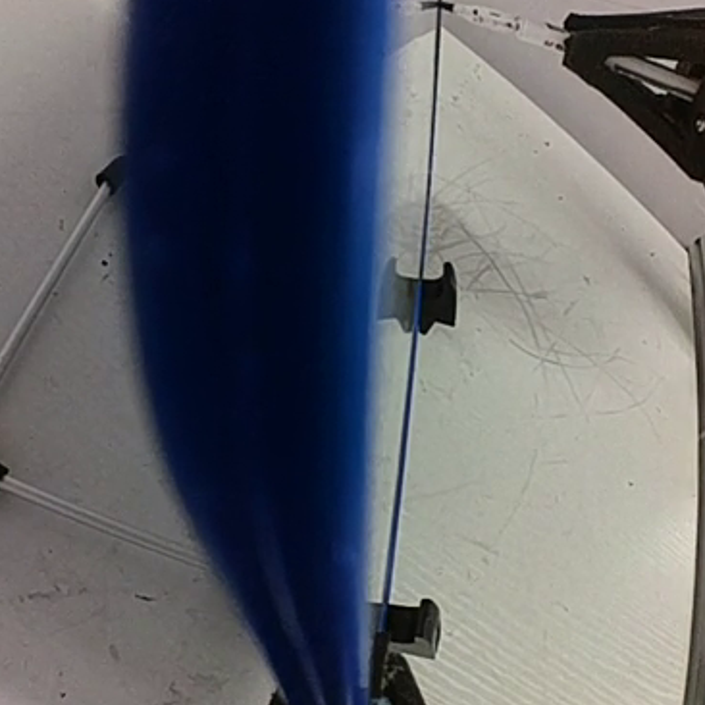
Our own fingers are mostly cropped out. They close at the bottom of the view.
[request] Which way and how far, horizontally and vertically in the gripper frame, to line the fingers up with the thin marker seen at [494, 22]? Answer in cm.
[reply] 5.7 cm to the right, then 10.2 cm up
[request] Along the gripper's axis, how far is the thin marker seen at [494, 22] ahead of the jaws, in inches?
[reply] 8.3 in
